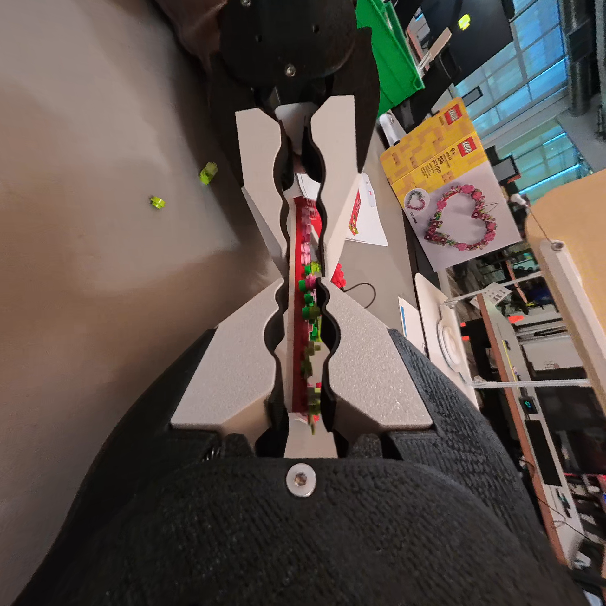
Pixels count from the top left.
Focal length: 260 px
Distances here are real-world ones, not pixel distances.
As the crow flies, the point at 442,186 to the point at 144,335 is 49.2 cm.
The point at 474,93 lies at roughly 353.1 cm from the camera.
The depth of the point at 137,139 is 15.5 cm.
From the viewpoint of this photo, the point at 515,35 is 487.3 cm away.
